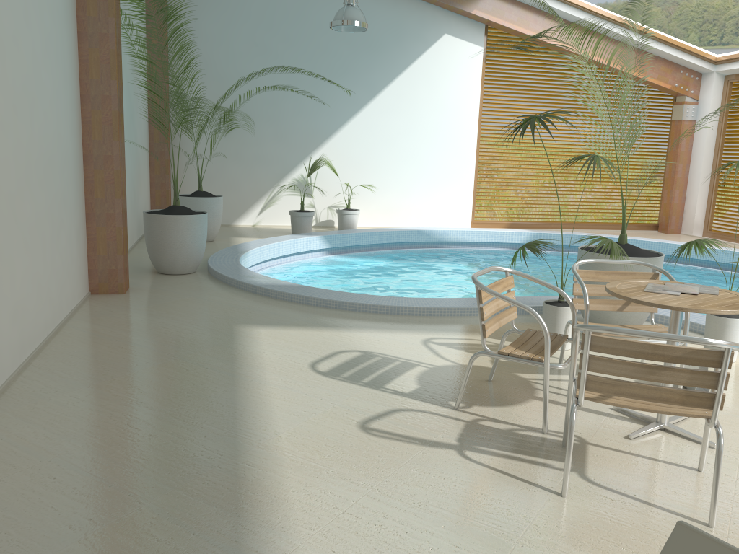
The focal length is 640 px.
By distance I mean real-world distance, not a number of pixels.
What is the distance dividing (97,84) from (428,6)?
23.8ft

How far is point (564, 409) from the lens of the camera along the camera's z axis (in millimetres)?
3538

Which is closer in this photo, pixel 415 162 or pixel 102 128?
pixel 102 128

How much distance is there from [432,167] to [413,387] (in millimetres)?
8354

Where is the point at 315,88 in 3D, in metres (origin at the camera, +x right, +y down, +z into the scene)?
(-0.92, -3.23, 10.94)

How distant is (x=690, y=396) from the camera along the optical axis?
2.49 m

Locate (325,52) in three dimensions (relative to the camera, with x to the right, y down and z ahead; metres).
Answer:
(-0.75, -3.82, 10.86)

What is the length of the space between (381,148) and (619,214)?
9405 millimetres

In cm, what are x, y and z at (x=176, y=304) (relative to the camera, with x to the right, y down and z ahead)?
(-166, 24, 550)

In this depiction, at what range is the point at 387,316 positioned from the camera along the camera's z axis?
5398mm

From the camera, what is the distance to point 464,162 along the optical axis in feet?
38.6

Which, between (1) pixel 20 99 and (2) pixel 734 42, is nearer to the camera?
(1) pixel 20 99

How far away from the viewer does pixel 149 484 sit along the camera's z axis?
8.48 ft

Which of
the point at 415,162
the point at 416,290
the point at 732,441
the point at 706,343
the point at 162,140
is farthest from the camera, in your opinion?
the point at 415,162

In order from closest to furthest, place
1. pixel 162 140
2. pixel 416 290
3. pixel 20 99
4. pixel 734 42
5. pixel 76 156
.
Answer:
pixel 20 99 < pixel 76 156 < pixel 416 290 < pixel 162 140 < pixel 734 42

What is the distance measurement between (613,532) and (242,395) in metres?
2.01

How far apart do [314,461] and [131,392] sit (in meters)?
1.28

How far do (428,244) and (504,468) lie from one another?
8.48 m

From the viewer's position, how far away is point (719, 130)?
12.0 metres

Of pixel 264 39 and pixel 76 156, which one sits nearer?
pixel 76 156

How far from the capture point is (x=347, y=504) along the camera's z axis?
2.50 metres

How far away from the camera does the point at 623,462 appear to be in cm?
294

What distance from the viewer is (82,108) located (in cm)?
542
